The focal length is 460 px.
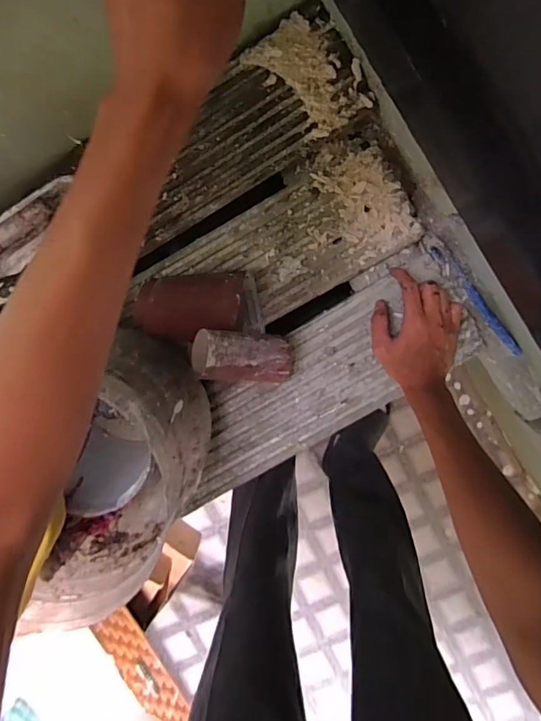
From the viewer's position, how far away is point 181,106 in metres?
0.207

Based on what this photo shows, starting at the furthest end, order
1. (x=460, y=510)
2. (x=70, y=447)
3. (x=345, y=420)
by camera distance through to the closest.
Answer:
(x=345, y=420) > (x=460, y=510) > (x=70, y=447)

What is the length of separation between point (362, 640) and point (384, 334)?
16.32 inches

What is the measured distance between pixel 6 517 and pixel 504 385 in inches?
23.06

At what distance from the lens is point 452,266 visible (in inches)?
22.66

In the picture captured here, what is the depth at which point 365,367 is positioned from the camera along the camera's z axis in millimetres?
616

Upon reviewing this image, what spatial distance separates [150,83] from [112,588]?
1.569ft

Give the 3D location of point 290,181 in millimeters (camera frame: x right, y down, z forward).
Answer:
(26, -234, 560)

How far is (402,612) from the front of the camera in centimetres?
71.8

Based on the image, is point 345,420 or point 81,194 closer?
point 81,194

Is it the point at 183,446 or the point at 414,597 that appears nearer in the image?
the point at 183,446

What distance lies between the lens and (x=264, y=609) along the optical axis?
724 mm

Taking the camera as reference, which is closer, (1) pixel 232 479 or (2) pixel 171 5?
(2) pixel 171 5

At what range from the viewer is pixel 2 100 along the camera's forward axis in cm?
34.9

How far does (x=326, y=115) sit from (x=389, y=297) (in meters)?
0.240

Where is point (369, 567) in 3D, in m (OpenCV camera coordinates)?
(0.148, 0.284, 0.763)

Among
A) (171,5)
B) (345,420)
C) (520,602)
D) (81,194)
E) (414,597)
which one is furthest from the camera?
(414,597)

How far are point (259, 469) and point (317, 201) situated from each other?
0.363m

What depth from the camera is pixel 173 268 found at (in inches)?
23.24

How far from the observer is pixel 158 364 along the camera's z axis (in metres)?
0.511

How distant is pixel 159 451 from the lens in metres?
0.453

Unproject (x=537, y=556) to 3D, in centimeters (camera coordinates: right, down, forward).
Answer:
(20.6, 14.1, 39.3)

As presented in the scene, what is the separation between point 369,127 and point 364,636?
0.666 meters
